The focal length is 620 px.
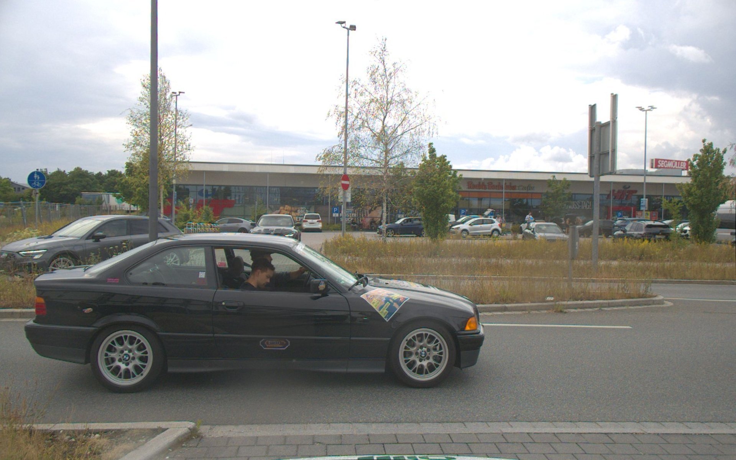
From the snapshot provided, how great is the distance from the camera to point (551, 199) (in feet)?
220

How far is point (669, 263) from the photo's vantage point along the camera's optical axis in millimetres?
17941

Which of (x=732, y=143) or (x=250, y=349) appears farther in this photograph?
(x=732, y=143)

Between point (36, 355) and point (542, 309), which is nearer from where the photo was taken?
point (36, 355)

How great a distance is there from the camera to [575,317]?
9638mm

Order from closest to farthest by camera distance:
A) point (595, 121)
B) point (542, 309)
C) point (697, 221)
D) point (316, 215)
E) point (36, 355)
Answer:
point (36, 355)
point (542, 309)
point (595, 121)
point (697, 221)
point (316, 215)

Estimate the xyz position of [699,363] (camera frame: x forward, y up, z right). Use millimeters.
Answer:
(6899, -1460, 3620)

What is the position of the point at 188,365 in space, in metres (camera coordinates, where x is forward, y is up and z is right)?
(5.46, -1.17, -1.63)

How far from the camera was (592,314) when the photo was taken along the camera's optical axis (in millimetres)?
10015

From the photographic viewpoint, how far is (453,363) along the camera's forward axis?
6.64 m

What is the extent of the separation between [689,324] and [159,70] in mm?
9125

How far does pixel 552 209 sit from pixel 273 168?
29865 mm

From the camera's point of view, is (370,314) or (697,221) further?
(697,221)

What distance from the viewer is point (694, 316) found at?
1000cm

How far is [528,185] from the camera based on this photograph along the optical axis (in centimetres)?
7307

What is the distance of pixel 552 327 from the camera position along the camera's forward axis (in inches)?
345

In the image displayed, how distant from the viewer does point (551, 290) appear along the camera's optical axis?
1075 centimetres

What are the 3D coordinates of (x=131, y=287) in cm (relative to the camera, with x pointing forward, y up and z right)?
(634, -60, -249)

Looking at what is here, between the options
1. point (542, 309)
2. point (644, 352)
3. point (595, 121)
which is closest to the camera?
point (644, 352)

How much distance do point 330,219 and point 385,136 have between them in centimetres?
4695

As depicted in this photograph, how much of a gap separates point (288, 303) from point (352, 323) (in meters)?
0.62

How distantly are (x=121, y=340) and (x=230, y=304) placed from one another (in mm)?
1026

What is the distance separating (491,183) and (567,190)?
955 cm
